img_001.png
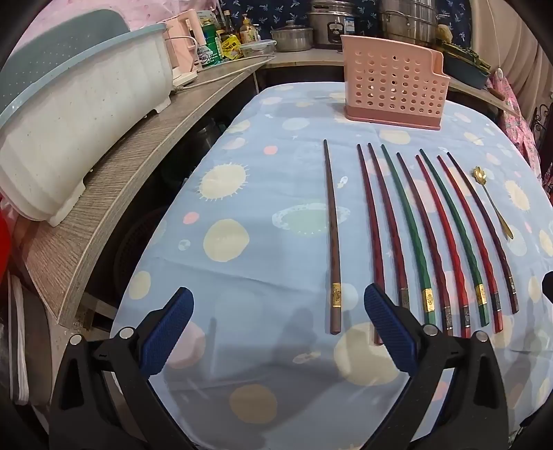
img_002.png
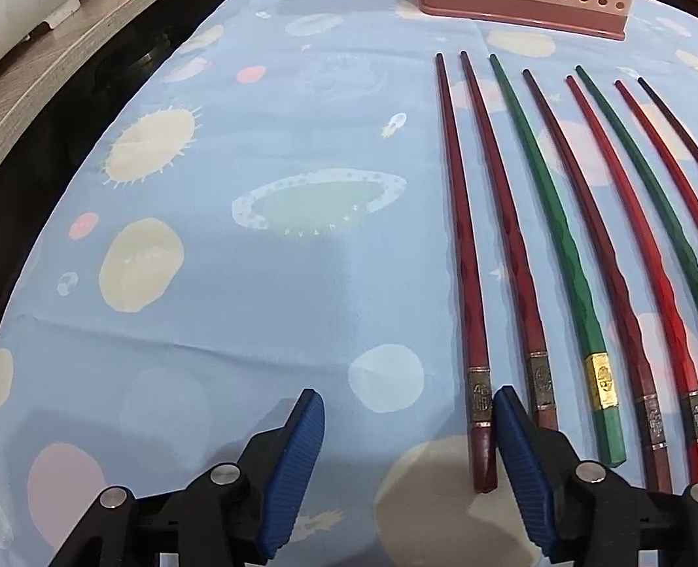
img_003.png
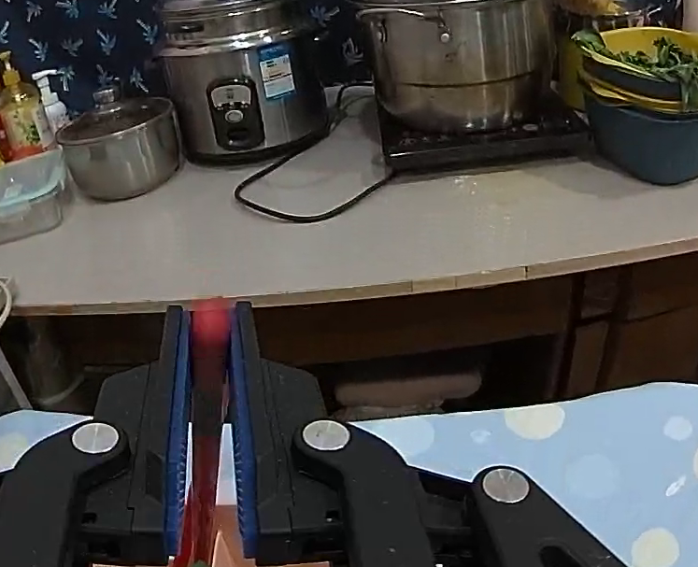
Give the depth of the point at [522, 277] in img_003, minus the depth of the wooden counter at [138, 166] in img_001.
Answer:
14.2 in
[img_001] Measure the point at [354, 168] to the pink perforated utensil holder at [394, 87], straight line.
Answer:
~6.7 in
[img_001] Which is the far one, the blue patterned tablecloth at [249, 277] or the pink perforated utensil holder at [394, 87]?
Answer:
the pink perforated utensil holder
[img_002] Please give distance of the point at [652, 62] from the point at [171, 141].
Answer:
~14.2 in
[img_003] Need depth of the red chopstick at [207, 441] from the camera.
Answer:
~4.8 in
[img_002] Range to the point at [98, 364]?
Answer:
~5.6 in
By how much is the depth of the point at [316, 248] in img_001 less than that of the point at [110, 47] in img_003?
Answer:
33.1 in
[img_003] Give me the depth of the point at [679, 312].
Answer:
~29.9 in
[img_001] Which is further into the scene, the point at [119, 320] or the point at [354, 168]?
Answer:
the point at [354, 168]
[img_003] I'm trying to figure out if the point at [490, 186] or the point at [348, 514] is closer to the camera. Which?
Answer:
the point at [348, 514]
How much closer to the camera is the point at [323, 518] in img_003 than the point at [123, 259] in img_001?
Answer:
15.0 in
